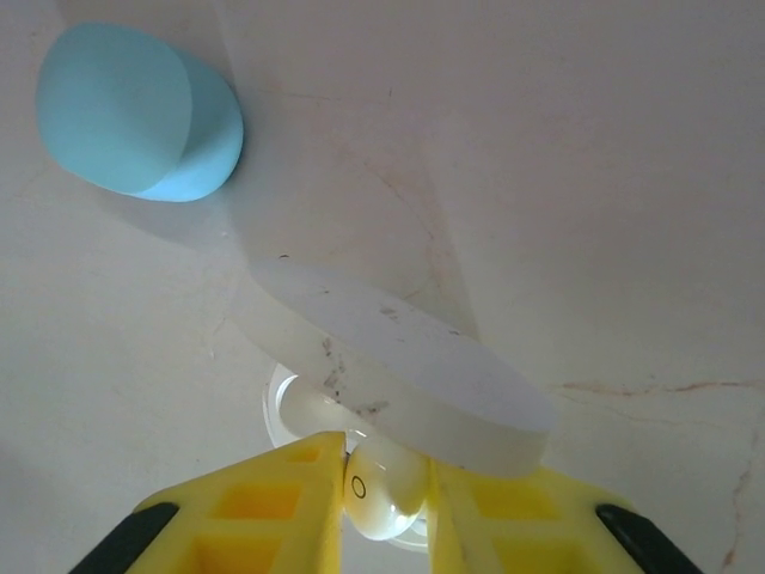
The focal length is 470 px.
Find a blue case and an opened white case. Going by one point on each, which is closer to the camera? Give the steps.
Blue case: pixel (132, 114), depth ≈ 11.5 cm
Opened white case: pixel (407, 371), depth ≈ 6.3 cm
Compare the depths: 6.3 < 11.5
Answer: opened white case
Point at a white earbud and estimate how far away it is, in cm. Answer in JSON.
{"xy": [385, 493], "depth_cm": 8.3}
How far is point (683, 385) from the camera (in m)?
0.09
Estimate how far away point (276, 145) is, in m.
0.13
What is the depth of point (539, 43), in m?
0.10
